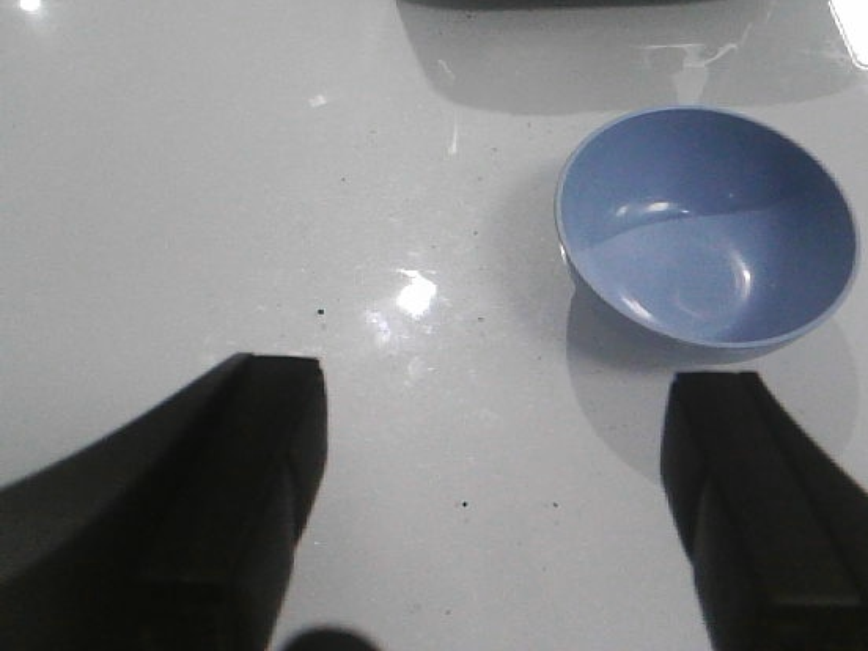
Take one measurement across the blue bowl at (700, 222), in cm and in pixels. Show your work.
Physical size ≈ 13.3 cm
Edges: (569, 159), (843, 296)
Size in pixels = sqrt((843 - 569)^2 + (296 - 159)^2) = 306 px
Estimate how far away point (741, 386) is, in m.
0.105
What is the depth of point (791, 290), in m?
0.361
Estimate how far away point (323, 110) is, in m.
0.453
